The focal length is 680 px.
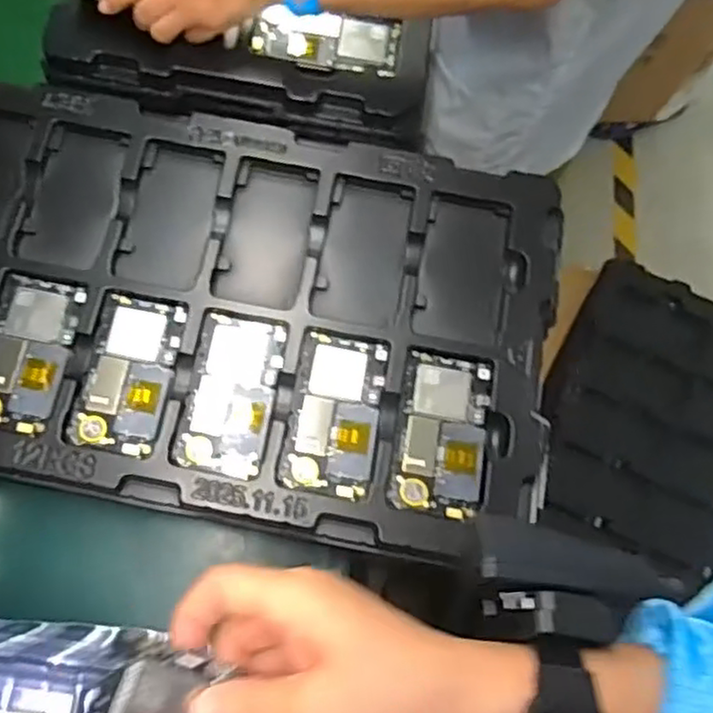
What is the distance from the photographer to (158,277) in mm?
575

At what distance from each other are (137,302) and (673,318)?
79.1cm

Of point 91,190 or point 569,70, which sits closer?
point 91,190

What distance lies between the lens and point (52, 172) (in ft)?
1.876

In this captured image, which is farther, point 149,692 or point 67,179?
point 67,179

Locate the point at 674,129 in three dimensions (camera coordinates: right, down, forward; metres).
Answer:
(0.667, -0.484, 1.550)

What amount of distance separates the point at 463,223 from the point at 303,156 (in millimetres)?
150

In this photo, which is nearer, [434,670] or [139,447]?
[434,670]

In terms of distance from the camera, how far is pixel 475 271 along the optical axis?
60.0cm

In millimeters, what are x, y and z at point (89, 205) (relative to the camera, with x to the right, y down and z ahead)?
(-236, -133, 581)

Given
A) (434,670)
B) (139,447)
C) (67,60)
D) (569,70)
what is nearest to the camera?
(434,670)

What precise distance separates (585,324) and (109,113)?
706mm

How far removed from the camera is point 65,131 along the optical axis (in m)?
0.574

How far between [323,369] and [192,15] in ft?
1.004

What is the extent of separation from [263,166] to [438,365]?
0.230 metres

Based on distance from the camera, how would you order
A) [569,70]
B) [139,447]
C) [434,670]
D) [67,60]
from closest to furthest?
1. [434,670]
2. [139,447]
3. [67,60]
4. [569,70]

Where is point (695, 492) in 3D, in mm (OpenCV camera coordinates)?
(439, 178, 948)

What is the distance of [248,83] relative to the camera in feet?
1.921

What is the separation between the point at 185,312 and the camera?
54.4 centimetres

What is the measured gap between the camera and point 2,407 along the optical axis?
1.632ft

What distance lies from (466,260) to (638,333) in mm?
497

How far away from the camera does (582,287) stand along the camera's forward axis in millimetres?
1076

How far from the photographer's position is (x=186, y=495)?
49.6cm
